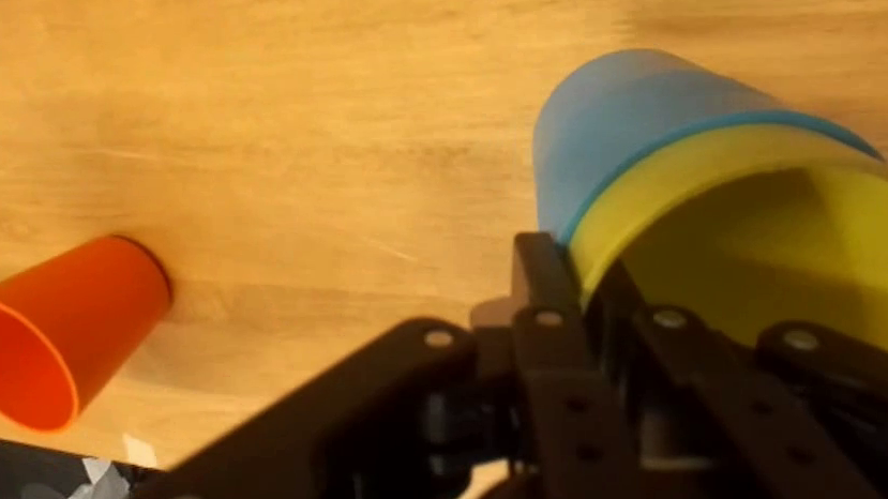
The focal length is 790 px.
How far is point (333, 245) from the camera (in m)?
0.369
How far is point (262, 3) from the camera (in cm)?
32.7
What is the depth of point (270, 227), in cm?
37.8
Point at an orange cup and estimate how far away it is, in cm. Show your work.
Pixel: (49, 328)
Opposite edges: (37, 266), (96, 394)
Span in the image = sqrt((96 - 37)**2 + (394 - 266)**2) = 141 px
Real span ~ 6.8 cm
Distance from the camera = focal length * real span / span in the image = 790 * 6.8 / 141 = 38.1 cm
